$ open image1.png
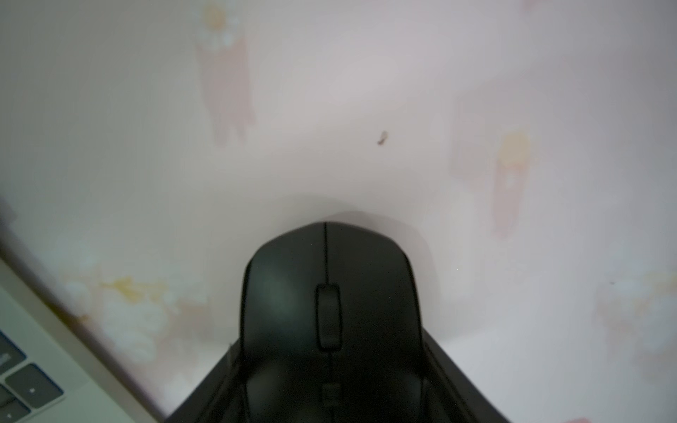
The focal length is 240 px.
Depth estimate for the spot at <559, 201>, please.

Its depth is about 7.9 cm.

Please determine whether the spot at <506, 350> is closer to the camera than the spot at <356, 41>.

No

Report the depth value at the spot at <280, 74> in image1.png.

Roughly 6.9 cm.

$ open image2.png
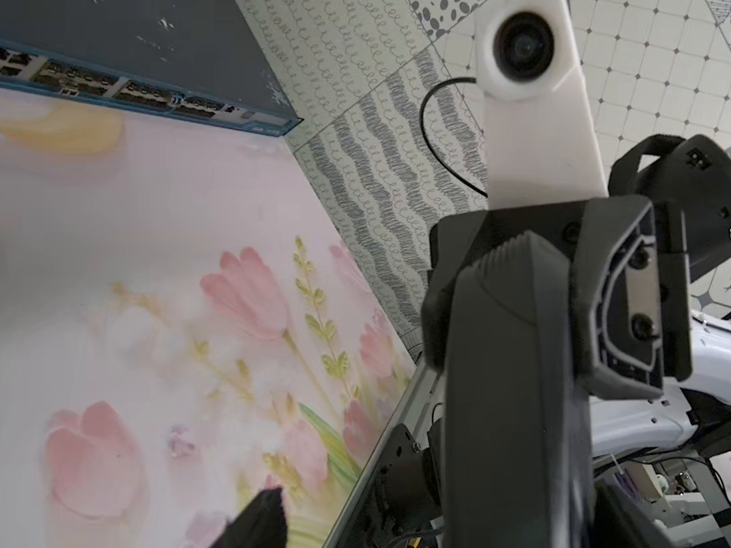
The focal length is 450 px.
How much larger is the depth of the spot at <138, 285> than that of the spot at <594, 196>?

23.6 cm farther.

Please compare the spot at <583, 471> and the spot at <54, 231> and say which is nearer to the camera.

The spot at <583, 471>, it seems.

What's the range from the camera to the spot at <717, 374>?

Estimated at 34.3 cm.

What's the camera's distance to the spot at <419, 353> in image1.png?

The depth is 7.4 cm.

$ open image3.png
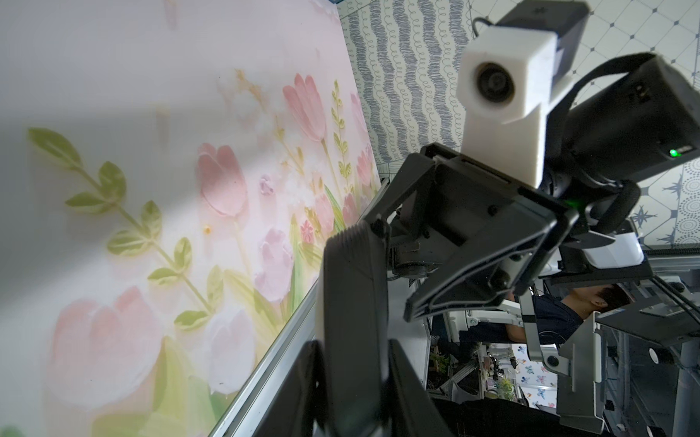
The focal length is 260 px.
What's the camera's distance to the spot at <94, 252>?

Its depth is about 16.4 cm.

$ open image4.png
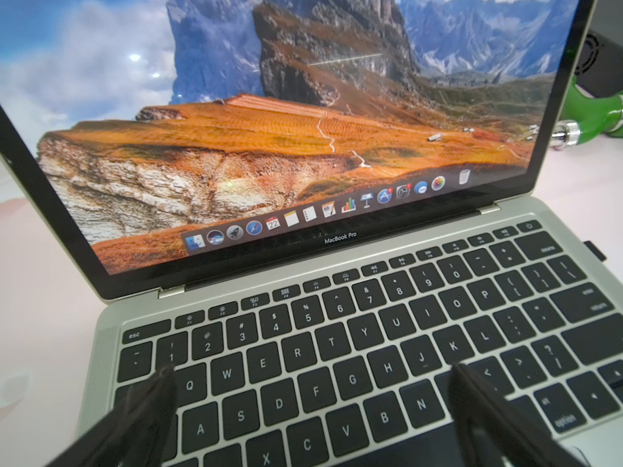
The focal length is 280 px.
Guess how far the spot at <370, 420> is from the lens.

It's roughly 13.6 cm from the lens.

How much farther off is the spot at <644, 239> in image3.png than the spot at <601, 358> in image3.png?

Something like 10.1 cm.

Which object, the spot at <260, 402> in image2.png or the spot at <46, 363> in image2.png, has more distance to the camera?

The spot at <260, 402> in image2.png, it's more distant.

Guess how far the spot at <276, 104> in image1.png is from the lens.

About 7.1 cm from the camera.

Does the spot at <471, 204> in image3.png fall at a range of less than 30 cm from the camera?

Yes

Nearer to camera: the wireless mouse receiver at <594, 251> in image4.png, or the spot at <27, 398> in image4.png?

The spot at <27, 398> in image4.png is nearer the lens.

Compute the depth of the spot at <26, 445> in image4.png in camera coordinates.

14.3 cm.

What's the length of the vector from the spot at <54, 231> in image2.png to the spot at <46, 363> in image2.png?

Somewhere around 9.5 cm.

